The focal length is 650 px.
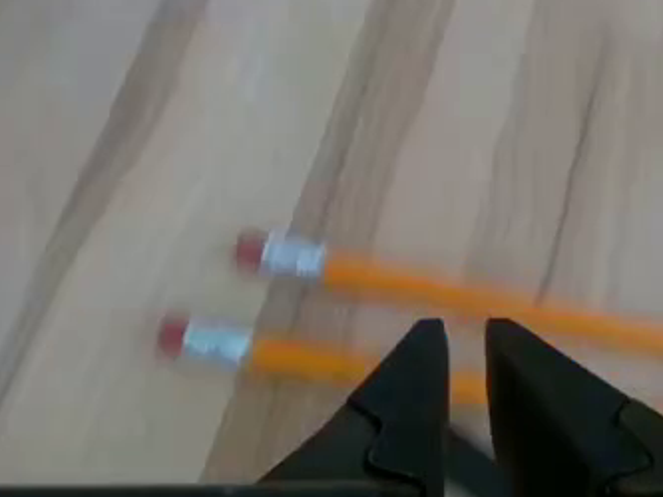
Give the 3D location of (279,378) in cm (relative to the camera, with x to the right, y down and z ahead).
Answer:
(-1.2, 3.0, 15.5)

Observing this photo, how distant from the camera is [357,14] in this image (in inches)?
6.79

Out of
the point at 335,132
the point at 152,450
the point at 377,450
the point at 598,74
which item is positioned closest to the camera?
the point at 377,450

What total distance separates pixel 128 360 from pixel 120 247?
25 mm

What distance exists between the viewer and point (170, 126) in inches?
6.14

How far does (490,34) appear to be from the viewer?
0.182 metres

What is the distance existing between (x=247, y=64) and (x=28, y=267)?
6.9cm

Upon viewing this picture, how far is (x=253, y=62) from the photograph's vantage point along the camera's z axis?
0.163 metres

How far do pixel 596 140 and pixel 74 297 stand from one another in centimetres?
14.8

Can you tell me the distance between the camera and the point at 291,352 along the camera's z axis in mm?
154

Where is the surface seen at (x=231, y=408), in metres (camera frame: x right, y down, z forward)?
(-0.022, 0.036, 0.151)

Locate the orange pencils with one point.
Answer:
(516, 315)

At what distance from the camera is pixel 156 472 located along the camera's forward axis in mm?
146

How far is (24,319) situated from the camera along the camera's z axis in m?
0.143

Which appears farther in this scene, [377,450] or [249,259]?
[249,259]

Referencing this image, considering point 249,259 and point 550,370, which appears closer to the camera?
point 550,370

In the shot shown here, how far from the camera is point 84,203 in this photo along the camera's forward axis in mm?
149

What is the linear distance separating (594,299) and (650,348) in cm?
2.4
